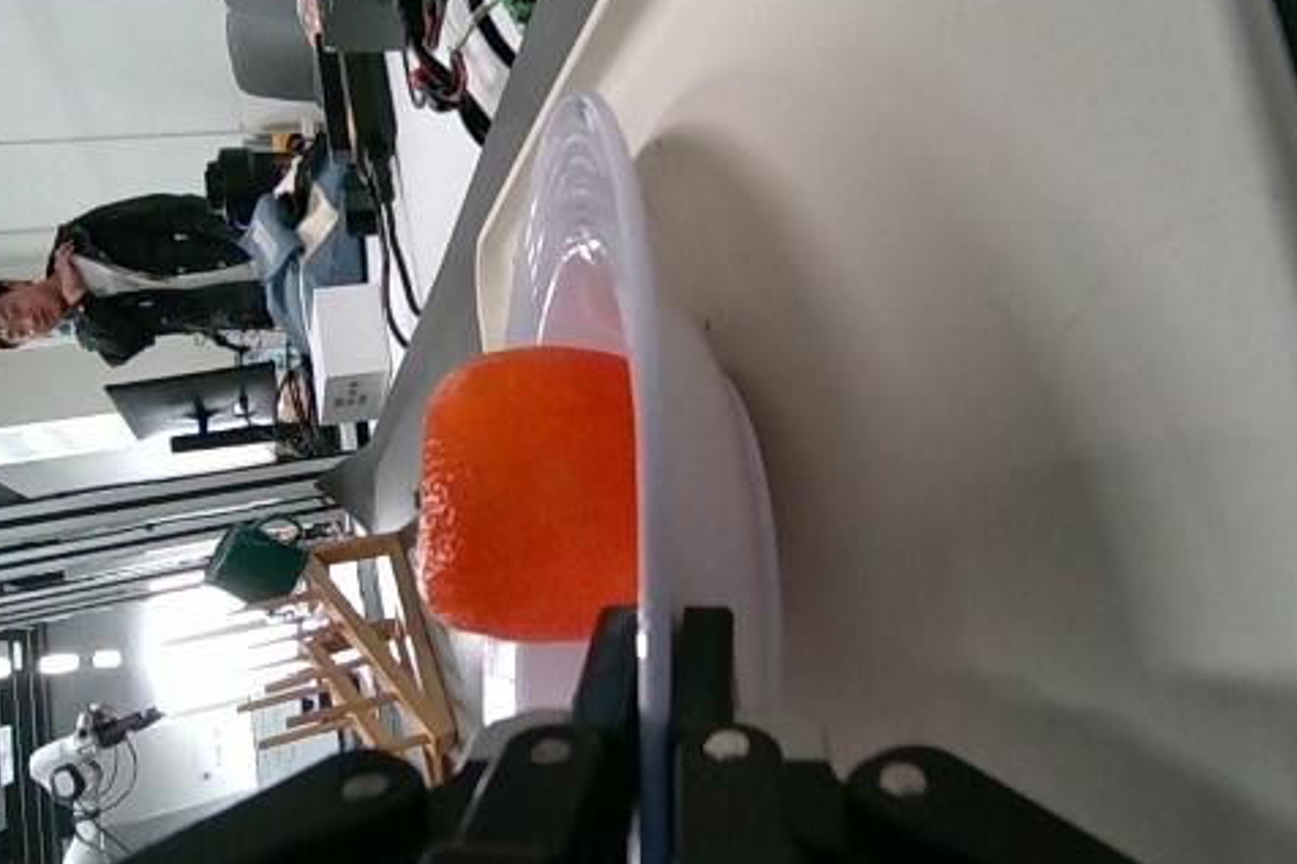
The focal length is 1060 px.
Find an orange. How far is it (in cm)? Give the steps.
Pixel: (527, 546)
Edges: (527, 350), (527, 639)
Apparent size = 639 - 350 = 289 px
Real size: about 6.1 cm
Depth = focal length * real size / apparent size = 1060 * 6.1 / 289 = 22.4 cm
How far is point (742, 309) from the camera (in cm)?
21.7
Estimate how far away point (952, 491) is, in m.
0.157
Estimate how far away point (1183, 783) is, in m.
0.121
